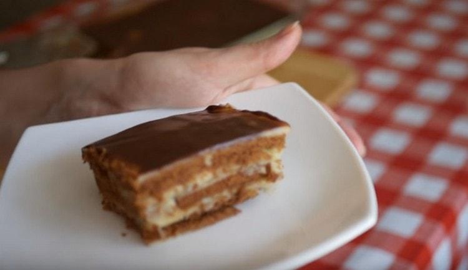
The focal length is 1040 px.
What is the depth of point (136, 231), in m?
0.464
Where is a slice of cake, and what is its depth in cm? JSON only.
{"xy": [186, 167], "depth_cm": 45.6}
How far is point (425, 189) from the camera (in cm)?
60.6
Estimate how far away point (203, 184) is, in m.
0.471
